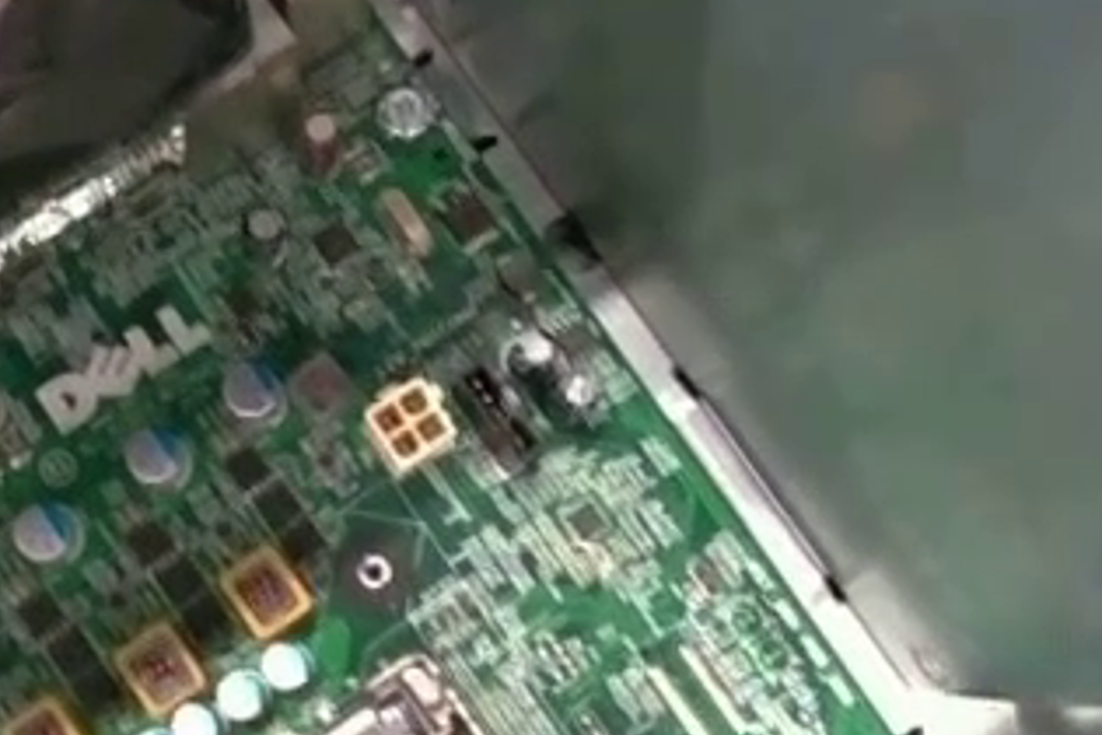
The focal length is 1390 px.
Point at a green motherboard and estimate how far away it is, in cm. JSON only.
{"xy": [201, 614], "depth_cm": 20.2}
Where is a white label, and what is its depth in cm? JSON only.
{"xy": [145, 351], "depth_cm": 20.8}
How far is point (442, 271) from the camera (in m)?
0.21
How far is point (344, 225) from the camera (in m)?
0.21
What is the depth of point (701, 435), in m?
0.22
